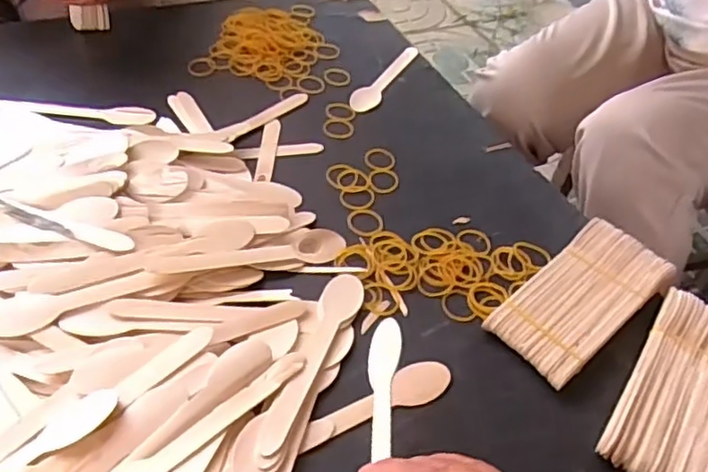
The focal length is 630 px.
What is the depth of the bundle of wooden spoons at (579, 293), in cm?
47.1
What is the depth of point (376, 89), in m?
0.676
